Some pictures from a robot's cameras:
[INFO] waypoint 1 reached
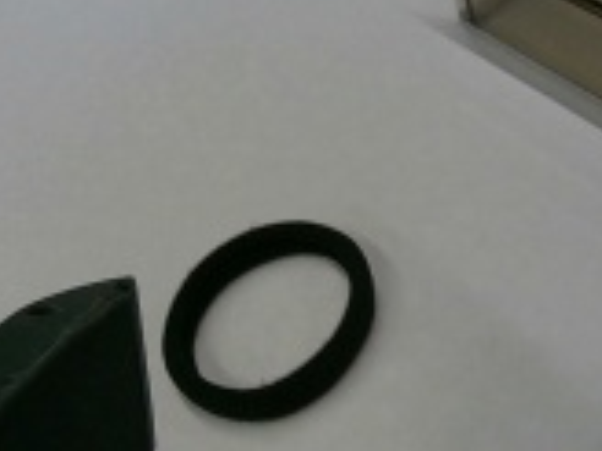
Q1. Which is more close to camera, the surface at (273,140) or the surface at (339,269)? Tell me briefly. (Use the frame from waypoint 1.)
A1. Looks like the surface at (339,269).

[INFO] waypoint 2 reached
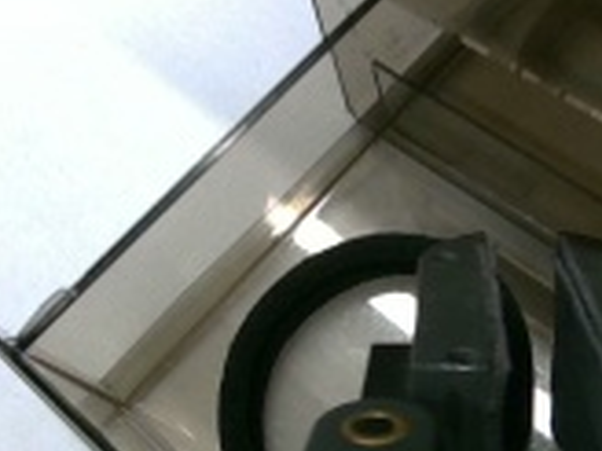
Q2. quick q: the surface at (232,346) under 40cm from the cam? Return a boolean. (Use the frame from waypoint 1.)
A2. True

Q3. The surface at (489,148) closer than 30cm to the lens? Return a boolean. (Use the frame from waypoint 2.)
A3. True

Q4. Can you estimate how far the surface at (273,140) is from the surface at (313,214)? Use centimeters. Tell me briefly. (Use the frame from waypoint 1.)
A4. 3.1cm

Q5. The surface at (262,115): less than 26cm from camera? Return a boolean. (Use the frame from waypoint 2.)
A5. True

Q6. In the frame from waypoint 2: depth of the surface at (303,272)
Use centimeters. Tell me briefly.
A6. Around 11.2cm.

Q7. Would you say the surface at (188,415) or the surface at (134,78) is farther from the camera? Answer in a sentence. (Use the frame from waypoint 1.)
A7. That would be the surface at (134,78).

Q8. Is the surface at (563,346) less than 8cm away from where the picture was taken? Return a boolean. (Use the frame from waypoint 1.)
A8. False

